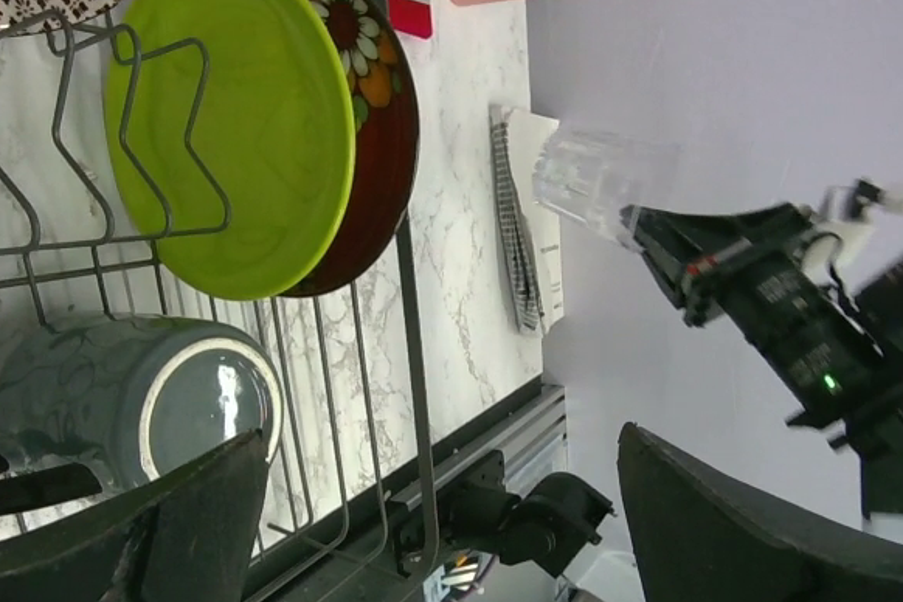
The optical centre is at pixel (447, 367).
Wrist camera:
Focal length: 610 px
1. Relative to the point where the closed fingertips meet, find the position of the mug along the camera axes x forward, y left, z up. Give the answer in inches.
(2.7, 4.6, 0.3)
